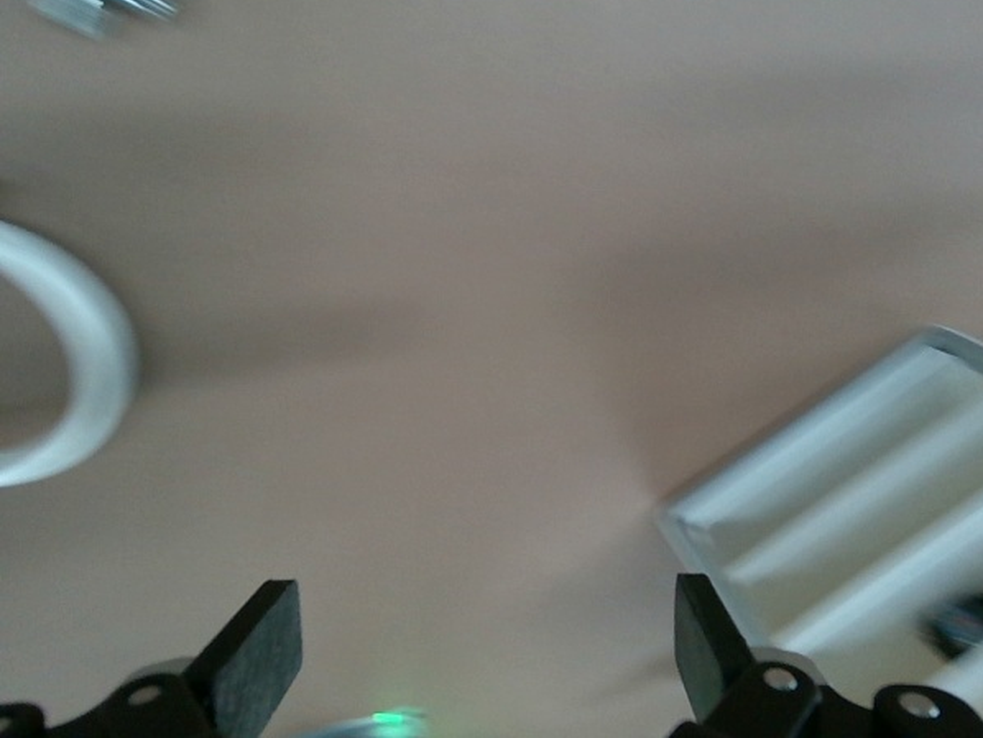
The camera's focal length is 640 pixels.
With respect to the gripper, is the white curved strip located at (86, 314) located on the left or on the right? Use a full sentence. To line up with the white curved strip located at (86, 314), the gripper must shift left.
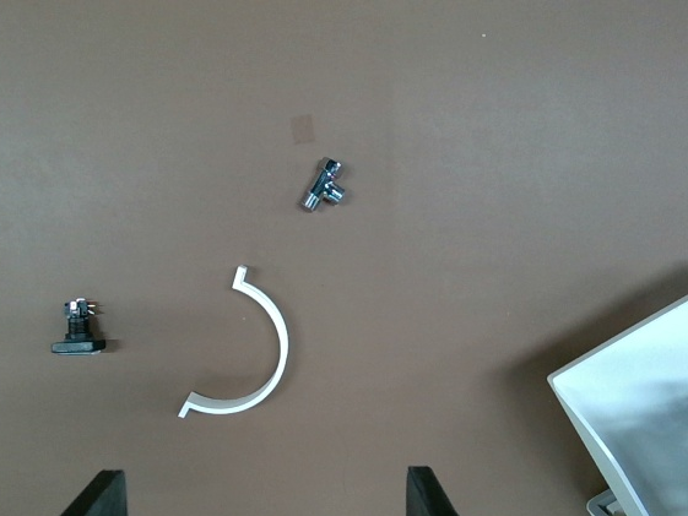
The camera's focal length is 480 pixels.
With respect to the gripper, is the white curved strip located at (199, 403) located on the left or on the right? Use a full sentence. To line up with the white curved strip located at (199, 403), the gripper must shift left.
